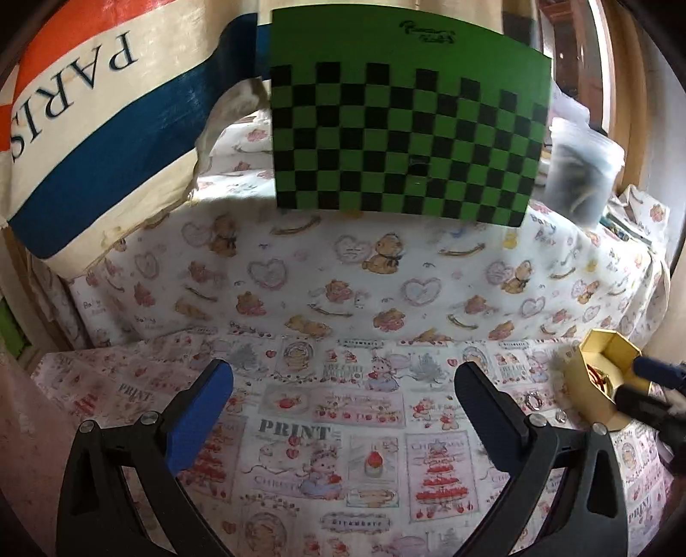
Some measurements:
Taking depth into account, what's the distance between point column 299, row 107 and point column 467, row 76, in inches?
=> It comes to 3.8 in.
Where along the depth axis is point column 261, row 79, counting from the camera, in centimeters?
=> Depth: 11.5 cm.
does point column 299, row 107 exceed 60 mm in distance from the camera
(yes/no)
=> yes
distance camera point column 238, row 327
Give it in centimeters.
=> Roughly 25.8 cm from the viewpoint.
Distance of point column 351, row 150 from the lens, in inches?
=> Somewhere near 5.3 in.
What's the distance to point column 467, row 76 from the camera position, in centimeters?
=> It's roughly 9.8 cm from the lens.
